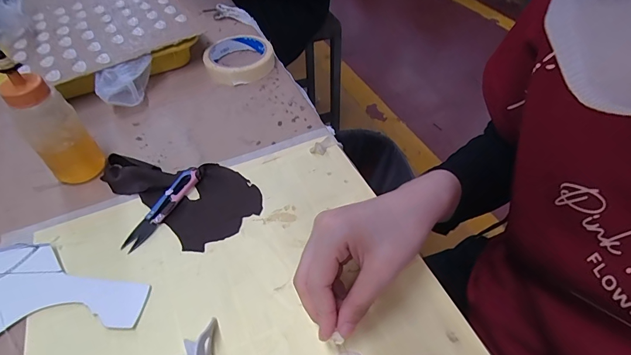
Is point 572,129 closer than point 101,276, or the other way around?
point 572,129

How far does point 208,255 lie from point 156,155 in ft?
0.49

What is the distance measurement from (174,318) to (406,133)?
52.98 inches

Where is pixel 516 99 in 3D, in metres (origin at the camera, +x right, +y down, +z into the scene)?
(0.189, -0.073, 0.343)

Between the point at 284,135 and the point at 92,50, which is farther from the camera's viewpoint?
the point at 92,50

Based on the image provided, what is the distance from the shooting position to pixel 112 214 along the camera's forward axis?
14.20 inches

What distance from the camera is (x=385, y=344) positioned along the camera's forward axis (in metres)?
0.28

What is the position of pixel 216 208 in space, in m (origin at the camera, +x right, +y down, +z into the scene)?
(-0.096, 0.030, 0.356)

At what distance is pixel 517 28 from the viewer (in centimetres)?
34.4

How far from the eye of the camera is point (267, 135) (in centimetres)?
42.8

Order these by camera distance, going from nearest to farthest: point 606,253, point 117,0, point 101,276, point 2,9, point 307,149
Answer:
point 606,253 → point 101,276 → point 307,149 → point 2,9 → point 117,0

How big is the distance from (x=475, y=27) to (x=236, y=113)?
2.03m

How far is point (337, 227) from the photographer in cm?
25.4

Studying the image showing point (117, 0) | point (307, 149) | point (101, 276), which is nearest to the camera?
point (101, 276)

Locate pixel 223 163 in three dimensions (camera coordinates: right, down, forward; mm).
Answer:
(-100, -15, 394)

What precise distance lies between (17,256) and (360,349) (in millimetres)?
306

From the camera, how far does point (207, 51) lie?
0.51m

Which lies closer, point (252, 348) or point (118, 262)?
point (252, 348)

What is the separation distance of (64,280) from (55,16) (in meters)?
0.44

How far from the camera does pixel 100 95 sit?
0.43 m

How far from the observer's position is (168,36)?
49.4 cm

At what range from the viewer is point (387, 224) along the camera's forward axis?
0.863 ft

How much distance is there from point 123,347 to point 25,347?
2.93 inches
